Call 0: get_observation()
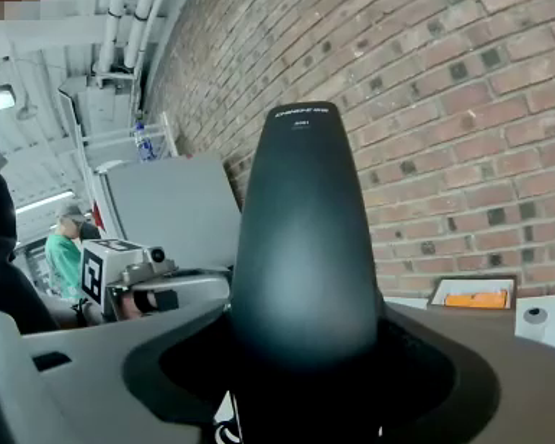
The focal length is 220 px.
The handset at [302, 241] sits 97 mm from the camera.
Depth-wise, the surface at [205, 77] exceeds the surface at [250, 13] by 371 mm.
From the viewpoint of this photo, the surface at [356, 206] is 100 mm away.
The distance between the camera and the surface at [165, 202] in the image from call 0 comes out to 849 mm.
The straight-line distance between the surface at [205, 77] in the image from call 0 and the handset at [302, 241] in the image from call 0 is 1294 mm.
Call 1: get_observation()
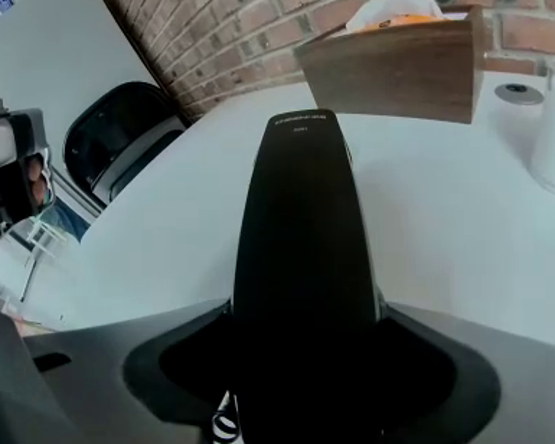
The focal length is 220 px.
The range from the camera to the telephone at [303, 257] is 97 mm.
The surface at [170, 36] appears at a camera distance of 557 mm.
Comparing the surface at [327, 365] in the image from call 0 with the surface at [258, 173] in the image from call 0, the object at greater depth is the surface at [258, 173] in the image from call 0.
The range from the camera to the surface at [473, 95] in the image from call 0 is 309 mm.
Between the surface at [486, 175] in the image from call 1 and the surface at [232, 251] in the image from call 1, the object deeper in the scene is the surface at [232, 251] in the image from call 1.
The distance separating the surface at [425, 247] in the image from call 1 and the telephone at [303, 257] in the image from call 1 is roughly 86 mm.
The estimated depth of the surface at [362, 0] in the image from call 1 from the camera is 218 mm.
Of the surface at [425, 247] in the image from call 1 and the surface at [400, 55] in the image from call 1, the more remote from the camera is the surface at [400, 55] in the image from call 1.
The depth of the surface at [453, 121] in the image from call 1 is 157 mm.
